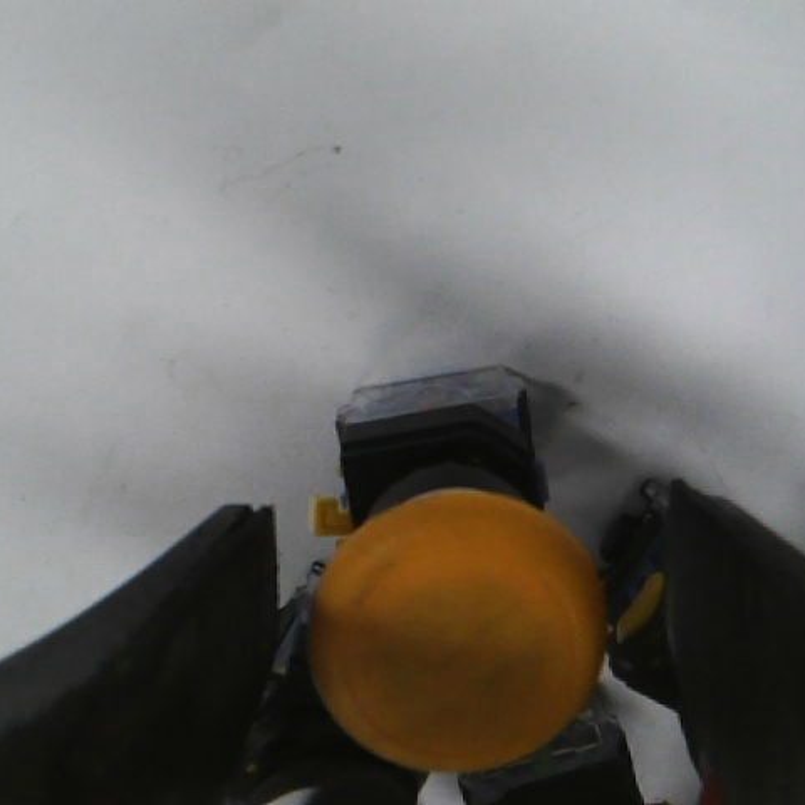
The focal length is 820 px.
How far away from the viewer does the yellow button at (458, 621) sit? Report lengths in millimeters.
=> Approx. 102 mm
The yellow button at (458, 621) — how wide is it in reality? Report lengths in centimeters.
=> Approx. 3.7 cm
